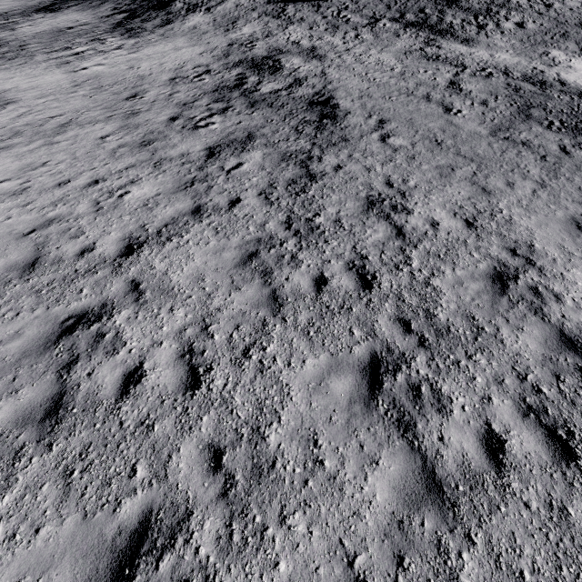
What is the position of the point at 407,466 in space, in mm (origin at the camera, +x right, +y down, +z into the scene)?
(1664, 2506, 4145)

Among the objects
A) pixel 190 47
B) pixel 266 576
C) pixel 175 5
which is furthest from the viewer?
pixel 175 5

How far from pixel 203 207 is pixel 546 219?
10.0 metres

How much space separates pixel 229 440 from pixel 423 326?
4.13 metres

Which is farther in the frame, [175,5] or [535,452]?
[175,5]

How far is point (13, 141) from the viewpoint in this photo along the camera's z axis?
11.7 m

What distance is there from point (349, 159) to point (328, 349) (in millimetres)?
8342

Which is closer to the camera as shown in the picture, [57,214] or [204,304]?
[204,304]

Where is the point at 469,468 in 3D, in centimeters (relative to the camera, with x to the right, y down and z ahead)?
(254, 253, 414)

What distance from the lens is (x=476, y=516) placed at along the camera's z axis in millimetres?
3770

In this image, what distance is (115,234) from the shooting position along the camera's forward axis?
7.70 metres

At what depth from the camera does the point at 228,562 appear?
344 cm

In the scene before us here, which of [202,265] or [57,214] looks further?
[57,214]

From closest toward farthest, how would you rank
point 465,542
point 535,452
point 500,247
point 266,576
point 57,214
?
point 266,576, point 465,542, point 535,452, point 500,247, point 57,214

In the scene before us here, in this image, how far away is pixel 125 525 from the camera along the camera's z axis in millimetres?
3658

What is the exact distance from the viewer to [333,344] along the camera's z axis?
18.1 feet

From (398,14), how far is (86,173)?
107 feet

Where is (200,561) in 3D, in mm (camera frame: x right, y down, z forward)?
(-1071, 3201, 3443)

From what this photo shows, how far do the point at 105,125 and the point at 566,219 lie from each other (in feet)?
58.3

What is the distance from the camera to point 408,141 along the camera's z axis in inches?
481

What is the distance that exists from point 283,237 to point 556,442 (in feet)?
21.3

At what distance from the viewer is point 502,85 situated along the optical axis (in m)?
16.4

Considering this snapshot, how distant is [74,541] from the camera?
3.55 meters
